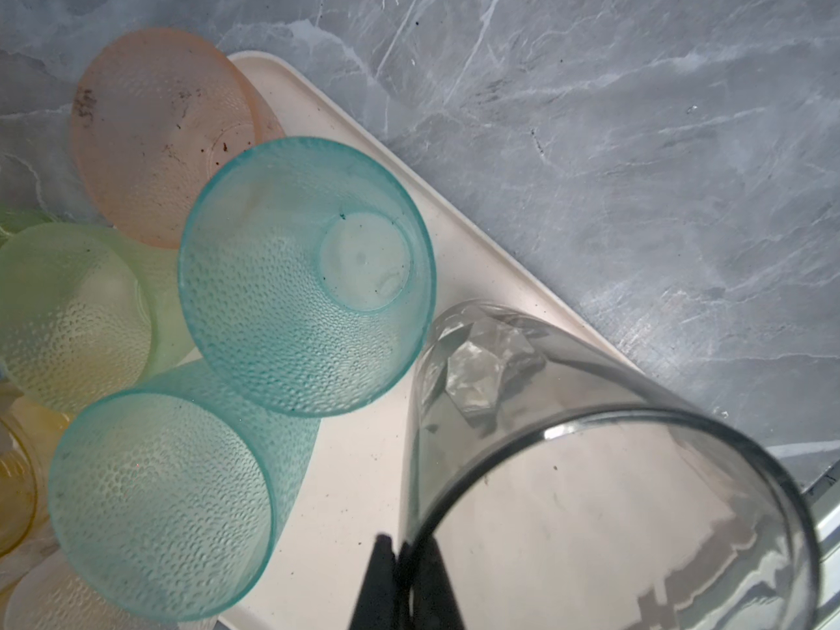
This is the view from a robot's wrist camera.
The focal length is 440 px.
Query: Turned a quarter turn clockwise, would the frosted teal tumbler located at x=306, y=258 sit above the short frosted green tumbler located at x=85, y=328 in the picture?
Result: no
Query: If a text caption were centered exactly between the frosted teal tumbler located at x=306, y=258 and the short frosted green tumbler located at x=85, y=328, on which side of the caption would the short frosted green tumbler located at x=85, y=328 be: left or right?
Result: left
